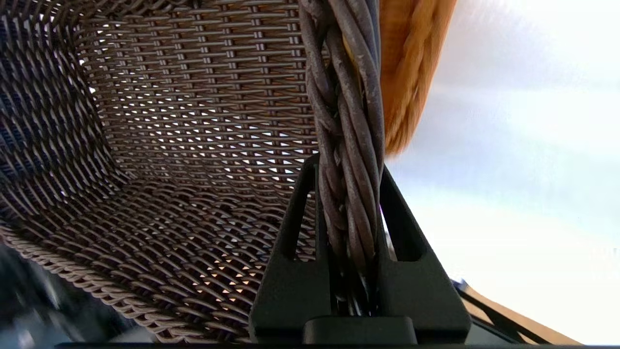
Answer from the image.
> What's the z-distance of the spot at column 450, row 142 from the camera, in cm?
29.6 cm
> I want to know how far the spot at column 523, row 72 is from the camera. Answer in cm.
24.5 cm
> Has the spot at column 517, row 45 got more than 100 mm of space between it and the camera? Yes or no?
yes
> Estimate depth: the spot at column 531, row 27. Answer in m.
0.231 m
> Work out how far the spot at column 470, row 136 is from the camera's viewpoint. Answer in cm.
28.5 cm
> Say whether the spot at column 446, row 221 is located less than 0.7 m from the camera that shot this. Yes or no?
yes
